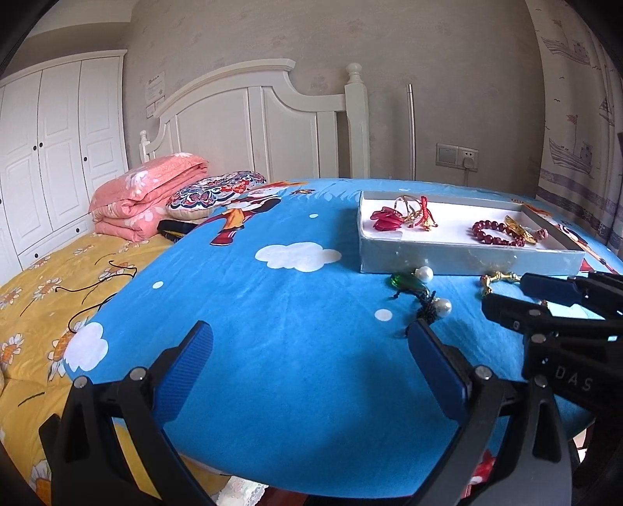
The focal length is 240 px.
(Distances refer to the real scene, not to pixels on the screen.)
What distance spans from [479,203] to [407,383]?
12.71 inches

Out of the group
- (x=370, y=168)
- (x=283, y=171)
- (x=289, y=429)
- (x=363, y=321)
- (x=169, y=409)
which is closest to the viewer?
(x=169, y=409)

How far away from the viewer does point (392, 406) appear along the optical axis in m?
0.10

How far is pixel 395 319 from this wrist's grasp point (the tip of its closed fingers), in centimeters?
6.4

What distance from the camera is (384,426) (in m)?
0.09

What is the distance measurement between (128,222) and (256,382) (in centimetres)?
103.1

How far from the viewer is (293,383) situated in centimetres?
11.8

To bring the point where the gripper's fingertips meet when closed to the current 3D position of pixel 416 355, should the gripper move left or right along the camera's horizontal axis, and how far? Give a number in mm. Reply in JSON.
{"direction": "right", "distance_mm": 50}

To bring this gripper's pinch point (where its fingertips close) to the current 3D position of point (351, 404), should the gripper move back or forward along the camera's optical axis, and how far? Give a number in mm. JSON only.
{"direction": "back", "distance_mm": 27}

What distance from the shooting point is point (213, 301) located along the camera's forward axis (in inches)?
7.32

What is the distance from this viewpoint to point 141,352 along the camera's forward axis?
0.13m

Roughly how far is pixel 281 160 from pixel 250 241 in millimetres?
797

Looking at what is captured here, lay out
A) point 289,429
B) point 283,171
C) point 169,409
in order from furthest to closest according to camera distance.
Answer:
point 283,171
point 289,429
point 169,409

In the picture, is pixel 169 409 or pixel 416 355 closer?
pixel 169 409

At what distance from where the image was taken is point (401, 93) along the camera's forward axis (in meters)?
0.70

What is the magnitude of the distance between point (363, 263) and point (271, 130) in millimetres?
934

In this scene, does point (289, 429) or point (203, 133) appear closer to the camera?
point (289, 429)

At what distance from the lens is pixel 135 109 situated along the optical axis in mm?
1261

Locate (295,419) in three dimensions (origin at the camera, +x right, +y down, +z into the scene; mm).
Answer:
(-8, 80, 98)

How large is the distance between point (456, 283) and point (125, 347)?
27.8cm

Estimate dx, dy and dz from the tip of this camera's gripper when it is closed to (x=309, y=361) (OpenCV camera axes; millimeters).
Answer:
(-1, 26, 0)

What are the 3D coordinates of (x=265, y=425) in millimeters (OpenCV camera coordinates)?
(-22, 83, 95)

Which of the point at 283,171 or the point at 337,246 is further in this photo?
the point at 283,171

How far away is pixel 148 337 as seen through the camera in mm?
147

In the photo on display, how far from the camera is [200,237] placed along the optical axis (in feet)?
1.04

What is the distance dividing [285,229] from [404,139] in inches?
28.98

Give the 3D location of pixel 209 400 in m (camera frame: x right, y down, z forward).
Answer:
(-0.056, 0.079, 0.107)
